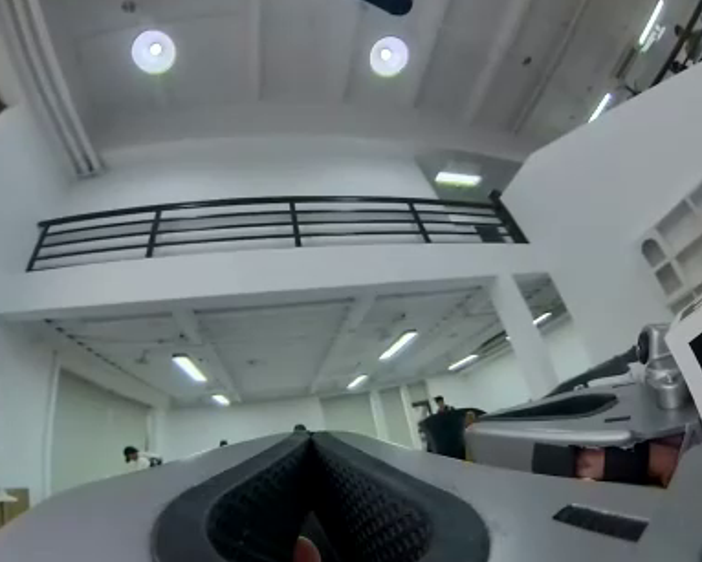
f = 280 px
Out of the spot at pixel (393, 297) and the spot at pixel (85, 293), which is closer in? The spot at pixel (85, 293) sits closer.
If you measured straight from the spot at pixel (85, 293) to the spot at pixel (391, 390) with a ruler, what would you get? Close to 24.2 feet.
If I'm looking through this camera, how far away is the spot at pixel (473, 313)? 14.2 feet, roughly.
The spot at pixel (473, 313) to the spot at pixel (110, 176), how far? I get 18.8 feet.
Give the depth of the spot at pixel (391, 390) relative to the camera. Close to 24.6 feet.
